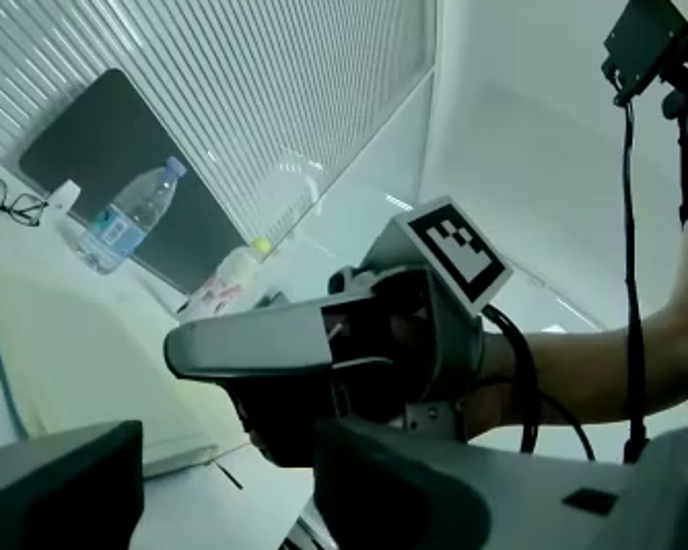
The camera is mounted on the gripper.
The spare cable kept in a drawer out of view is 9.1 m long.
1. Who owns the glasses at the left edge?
I can't tell from the photo who owns the glasses.
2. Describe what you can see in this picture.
The view is tilted and shows a pale work area with a plastic bottle, a second bottle with a yellow cap, a pair of glasses and a dark flat panel near a ribbed, light-coloured surface. In the middle, a person's arm reaches in from the right with a bulky grey and black device that carries a black-and-white square marker. Dark gripper parts fill the bottom edge, and a black cable hangs on the right.
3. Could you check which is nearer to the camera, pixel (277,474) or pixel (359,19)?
pixel (277,474)
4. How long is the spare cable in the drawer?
The spare cable is 9.1 m long.
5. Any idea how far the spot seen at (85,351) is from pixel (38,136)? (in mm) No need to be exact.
393 millimetres
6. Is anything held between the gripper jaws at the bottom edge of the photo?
No, there doesn't appear to be anything held between those jaws.
